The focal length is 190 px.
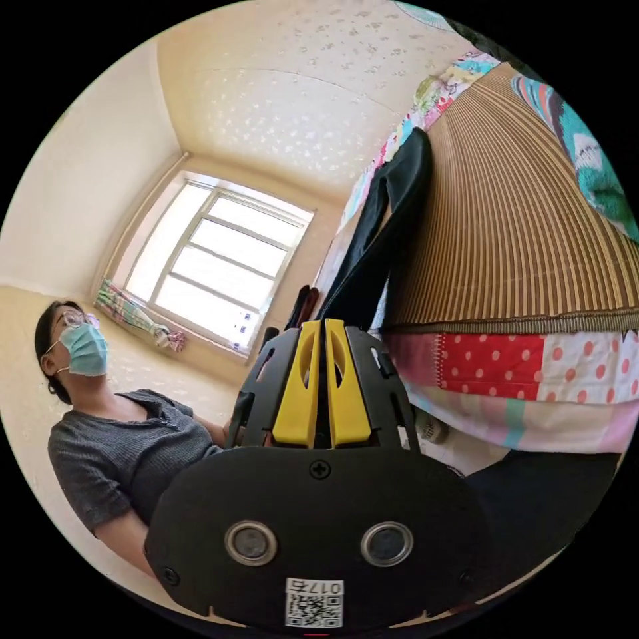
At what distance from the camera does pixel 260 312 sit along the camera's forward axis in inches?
61.03

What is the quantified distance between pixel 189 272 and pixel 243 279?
21.96 inches

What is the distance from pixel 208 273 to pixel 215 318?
1.407 feet

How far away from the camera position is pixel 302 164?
4.152 ft

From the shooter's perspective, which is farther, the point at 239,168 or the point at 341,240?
the point at 239,168

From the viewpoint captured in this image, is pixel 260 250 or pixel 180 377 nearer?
pixel 180 377

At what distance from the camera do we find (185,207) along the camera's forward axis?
4.781 ft

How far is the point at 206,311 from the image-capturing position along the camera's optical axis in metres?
1.522

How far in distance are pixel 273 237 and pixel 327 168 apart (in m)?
0.811

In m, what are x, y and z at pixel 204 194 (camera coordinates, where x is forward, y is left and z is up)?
(1.503, 1.232, 1.406)

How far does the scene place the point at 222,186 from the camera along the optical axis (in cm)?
147.6

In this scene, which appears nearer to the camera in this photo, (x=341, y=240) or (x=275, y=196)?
(x=341, y=240)

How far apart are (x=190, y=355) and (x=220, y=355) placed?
0.904ft

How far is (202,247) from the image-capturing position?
151.1 centimetres

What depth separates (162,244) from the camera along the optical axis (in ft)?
4.646

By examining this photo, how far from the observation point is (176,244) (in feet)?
4.715

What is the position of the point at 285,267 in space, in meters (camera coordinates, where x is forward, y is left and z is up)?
(1.506, 0.269, 0.484)

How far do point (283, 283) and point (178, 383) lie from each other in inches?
42.96

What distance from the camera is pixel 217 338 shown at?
1520 millimetres

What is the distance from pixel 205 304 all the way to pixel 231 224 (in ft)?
2.708

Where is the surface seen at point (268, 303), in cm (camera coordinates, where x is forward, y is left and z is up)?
(149.7, 40.6, 17.6)
